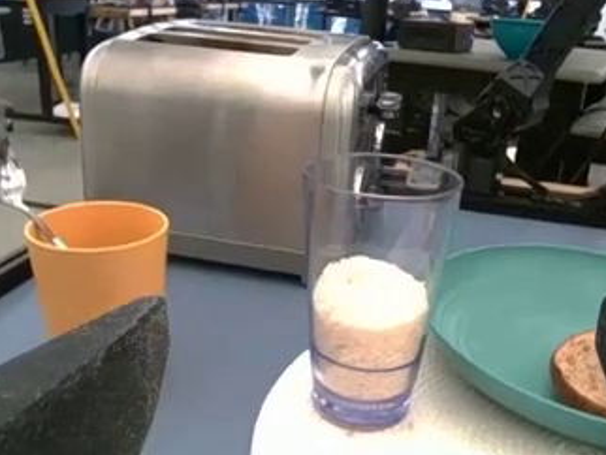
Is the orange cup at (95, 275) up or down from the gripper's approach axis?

Down.

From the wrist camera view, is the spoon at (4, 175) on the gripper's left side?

Yes.

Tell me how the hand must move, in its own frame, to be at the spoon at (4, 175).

Left: 196 mm, down: 34 mm and forward: 238 mm.

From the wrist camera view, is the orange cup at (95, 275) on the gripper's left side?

Yes.

